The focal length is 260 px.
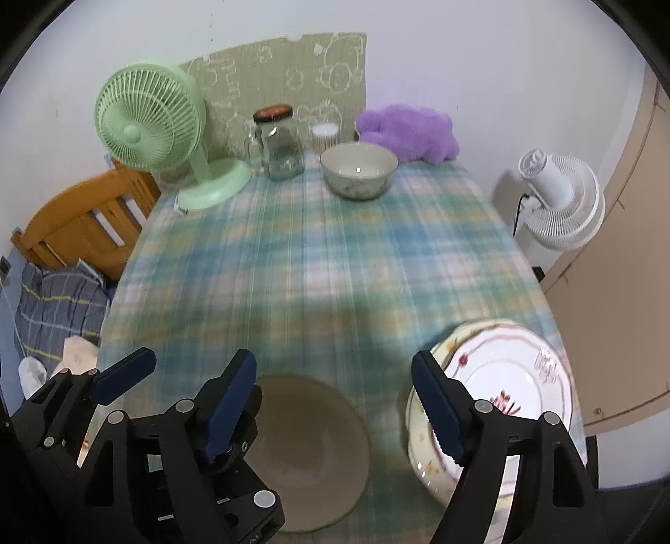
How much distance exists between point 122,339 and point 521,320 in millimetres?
579

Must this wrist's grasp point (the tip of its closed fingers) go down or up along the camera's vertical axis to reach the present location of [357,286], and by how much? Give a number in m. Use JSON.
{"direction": "up", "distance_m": 0.037}

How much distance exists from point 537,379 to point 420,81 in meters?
0.589

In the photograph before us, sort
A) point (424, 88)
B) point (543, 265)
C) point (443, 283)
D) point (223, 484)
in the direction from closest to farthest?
point (223, 484), point (443, 283), point (424, 88), point (543, 265)

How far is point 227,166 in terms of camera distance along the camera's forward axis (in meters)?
0.488

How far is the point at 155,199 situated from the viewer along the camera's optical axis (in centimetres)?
54.6

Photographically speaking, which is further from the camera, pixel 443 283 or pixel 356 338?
pixel 443 283

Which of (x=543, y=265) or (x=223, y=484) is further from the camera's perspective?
(x=543, y=265)

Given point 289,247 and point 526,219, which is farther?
point 526,219

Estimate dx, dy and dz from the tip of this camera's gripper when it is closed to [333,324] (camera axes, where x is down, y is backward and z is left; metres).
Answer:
(0.008, -0.171, 0.001)

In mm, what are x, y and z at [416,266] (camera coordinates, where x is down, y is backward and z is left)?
(-27, -340, -113)

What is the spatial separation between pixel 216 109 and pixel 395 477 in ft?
2.279

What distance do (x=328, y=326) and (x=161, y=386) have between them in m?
0.231

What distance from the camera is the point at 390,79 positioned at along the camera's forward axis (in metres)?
0.408

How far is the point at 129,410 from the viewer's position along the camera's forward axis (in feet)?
0.768

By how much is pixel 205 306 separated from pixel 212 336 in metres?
0.048

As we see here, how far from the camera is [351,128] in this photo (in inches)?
20.07

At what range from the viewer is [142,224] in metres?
0.637

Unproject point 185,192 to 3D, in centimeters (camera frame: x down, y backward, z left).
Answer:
(-19.6, -45.2, 30.9)

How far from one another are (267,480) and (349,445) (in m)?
0.068

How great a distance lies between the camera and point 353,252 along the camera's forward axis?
0.359 metres

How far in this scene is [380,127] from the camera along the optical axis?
1.501 ft

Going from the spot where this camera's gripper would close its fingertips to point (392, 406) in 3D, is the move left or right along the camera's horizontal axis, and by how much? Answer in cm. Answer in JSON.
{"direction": "right", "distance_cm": 6.0}

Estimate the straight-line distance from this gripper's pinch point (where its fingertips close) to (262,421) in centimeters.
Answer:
9.0

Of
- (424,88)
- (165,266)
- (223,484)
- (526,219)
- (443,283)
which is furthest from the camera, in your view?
(526,219)

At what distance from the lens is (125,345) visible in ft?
0.939

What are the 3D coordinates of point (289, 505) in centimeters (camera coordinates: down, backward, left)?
(15.8, -13.4, 3.2)
